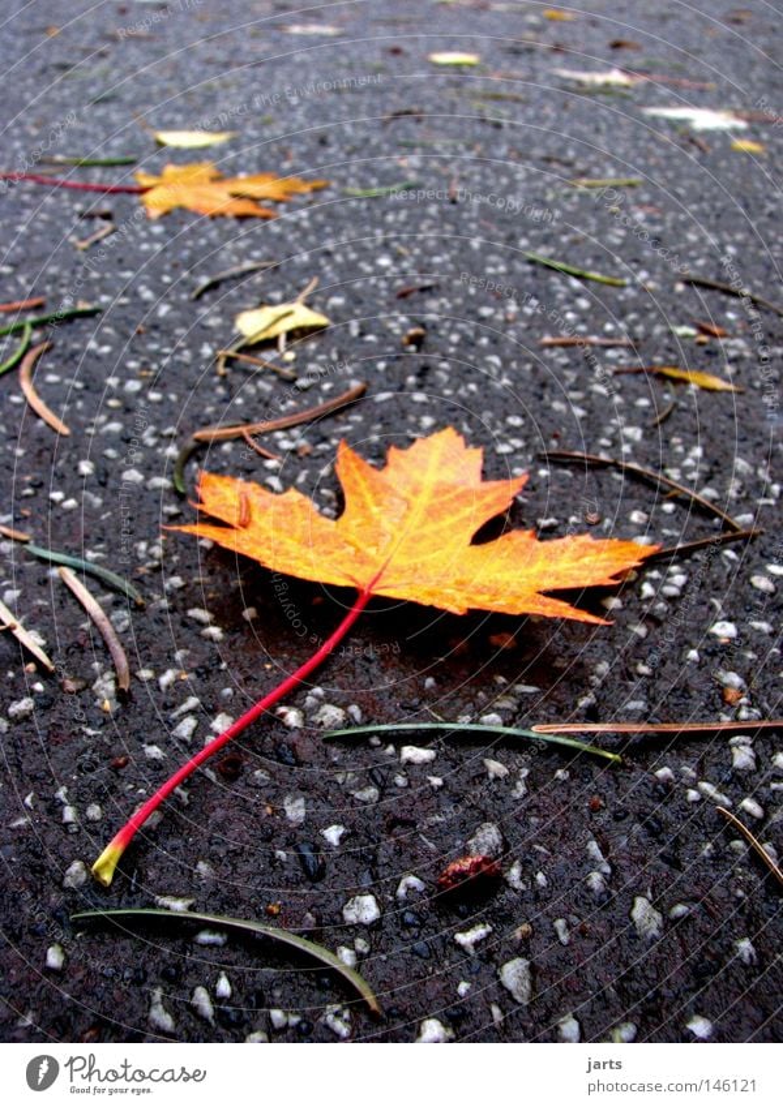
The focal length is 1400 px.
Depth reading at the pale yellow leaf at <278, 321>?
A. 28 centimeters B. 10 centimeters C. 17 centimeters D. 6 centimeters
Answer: A
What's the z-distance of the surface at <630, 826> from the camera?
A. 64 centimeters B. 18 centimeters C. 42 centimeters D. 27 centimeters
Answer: B
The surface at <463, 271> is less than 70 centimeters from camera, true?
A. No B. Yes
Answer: B
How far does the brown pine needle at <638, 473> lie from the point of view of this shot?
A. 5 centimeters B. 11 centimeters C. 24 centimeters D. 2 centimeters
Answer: C
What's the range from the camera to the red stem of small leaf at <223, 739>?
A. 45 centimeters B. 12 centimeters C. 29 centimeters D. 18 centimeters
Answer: D
